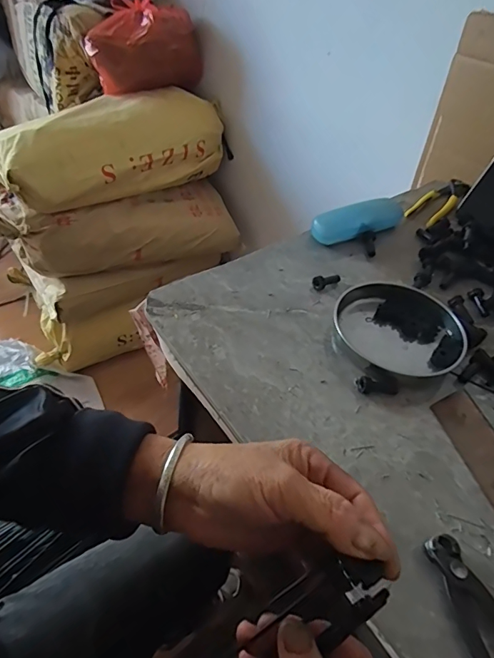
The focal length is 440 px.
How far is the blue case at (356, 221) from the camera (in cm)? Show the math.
Edge pixels: (310, 234), (401, 208)
True size across the line of sight ≈ 13.9 cm
Apparent size = √((401 − 310)² + (234 − 208)²) = 95 px
Distance from the camera = focal length × true size / apparent size = 440 × 13.9 / 95 = 64.4 cm
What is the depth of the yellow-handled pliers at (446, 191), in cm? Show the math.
Edge pixels: (403, 216), (469, 186)
True size across the line of sight ≈ 11.8 cm
Apparent size = √((469 − 403)² + (216 − 186)²) = 72 px
Distance from the camera = focal length × true size / apparent size = 440 × 11.8 / 72 = 72.1 cm
